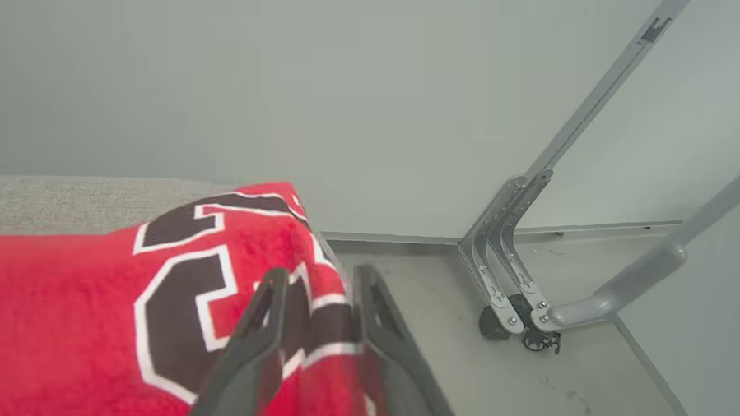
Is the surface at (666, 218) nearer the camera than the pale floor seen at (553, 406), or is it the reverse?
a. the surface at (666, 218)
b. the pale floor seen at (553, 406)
b
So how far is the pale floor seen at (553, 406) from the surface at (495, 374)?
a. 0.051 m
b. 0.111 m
b
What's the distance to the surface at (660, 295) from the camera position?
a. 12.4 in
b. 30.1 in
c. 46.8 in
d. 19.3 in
b
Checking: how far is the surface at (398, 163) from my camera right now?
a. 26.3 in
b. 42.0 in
a
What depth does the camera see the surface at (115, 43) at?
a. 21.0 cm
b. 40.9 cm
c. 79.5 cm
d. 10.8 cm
b
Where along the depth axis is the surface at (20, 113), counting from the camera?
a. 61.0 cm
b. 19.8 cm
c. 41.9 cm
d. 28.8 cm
c
